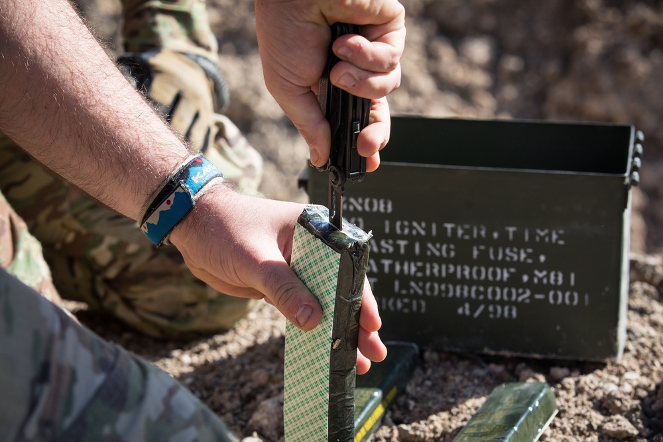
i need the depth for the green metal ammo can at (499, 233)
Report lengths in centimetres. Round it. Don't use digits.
Ninety-three centimetres.

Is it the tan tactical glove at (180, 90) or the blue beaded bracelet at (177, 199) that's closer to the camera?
The blue beaded bracelet.

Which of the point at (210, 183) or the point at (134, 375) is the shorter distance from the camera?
The point at (134, 375).

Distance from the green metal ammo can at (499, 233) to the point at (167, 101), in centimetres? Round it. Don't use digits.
Thirty-five centimetres.

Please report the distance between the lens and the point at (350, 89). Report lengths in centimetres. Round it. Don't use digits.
Sixty-eight centimetres.

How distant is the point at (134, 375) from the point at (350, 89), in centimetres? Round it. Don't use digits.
Twenty-two centimetres.

